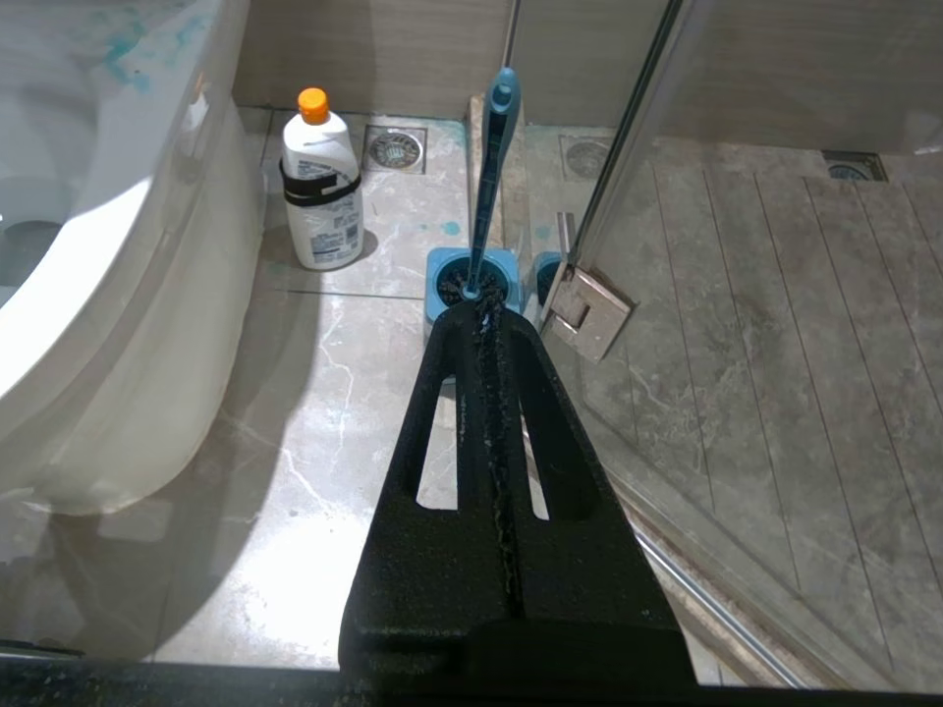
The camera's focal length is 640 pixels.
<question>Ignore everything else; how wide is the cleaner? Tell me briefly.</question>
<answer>About 3.5 in, judging by the image.</answer>
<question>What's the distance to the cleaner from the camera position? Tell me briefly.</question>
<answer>About 28.0 in from the camera.</answer>
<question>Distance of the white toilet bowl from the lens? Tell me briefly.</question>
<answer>Its depth is about 15.2 in.</answer>
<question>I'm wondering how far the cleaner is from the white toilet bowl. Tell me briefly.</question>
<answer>About 14.3 in.</answer>
